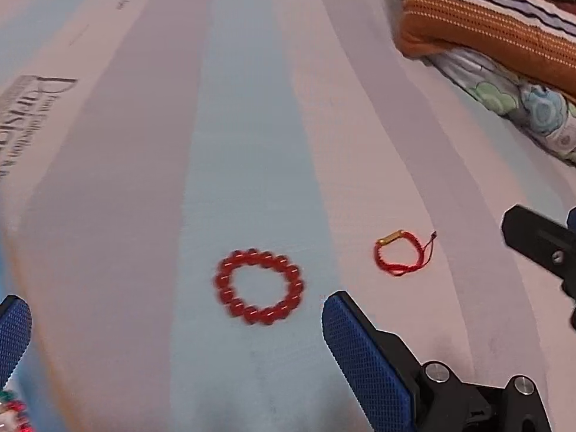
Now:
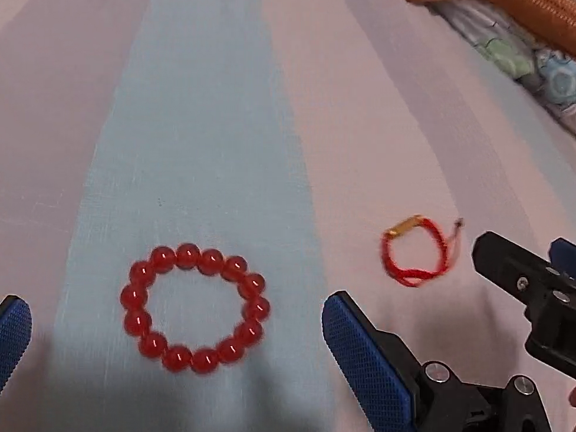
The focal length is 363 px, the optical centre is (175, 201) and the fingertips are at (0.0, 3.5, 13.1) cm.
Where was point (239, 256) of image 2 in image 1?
[283, 255]
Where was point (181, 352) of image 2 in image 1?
[253, 313]
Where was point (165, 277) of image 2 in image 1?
[240, 269]
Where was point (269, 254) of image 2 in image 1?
[302, 255]
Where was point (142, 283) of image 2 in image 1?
[226, 272]
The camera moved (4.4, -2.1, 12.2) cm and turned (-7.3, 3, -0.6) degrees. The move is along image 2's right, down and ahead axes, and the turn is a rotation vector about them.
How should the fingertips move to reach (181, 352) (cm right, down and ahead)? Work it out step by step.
In image 1: (253, 313)
Lens distortion: small
With the camera's turn undone = (253, 313) rotated by (7.3, -3, 0.6) degrees = (230, 264)
Disparity in y = 264 - 352 = -88 px
Pixels from centre = 264 - 201 = 63 px
Depth = (focal length · move down - pixels from centre · move ahead) / disparity = (363 · (-2.1) - 63 · 12.2) / (-88) = (-762.3 - 768.6) / (-88) = -1530.9 / (-88) = 17.4 cm
Right of the camera ≈ 0.3 cm
Down from the camera ≈ 7.7 cm
Offset = (right, down, depth) - fingertips = (0.3, 7.7, 17.4) - (0.0, 3.5, 13.1) = (0.3, 4.2, 4.3) cm
Would the fingertips close on that exact spot? no
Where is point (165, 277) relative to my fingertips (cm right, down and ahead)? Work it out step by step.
In image 1: (240, 269)
Lens distortion: small
With the camera's turn undone = (240, 269) rotated by (7.3, -3, 0.6) degrees = (219, 222)
Disparity in y = 222 - 277 = -55 px
Pixels from centre = 222 - 201 = 21 px
Depth = (focal length · move down - pixels from centre · move ahead) / disparity = (363 · (-2.1) - 21 · 12.2) / (-55) = (-762.3 - 256.2) / (-55) = -1018.5 / (-55) = 18.5 cm
Right of the camera = (x - centre x) · depth / focal length = (165 - 175) · 18.5 / 363 = -0.5 cm
Down from the camera = (y - centre y) · depth / focal length = (277 - 201) · 18.5 / 363 = 3.9 cm
Offset = (right, down, depth) - fingertips = (-0.5, 3.9, 18.5) - (0.0, 3.5, 13.1) = (-0.5, 0.4, 5.4) cm
Would the fingertips close on that exact spot? no
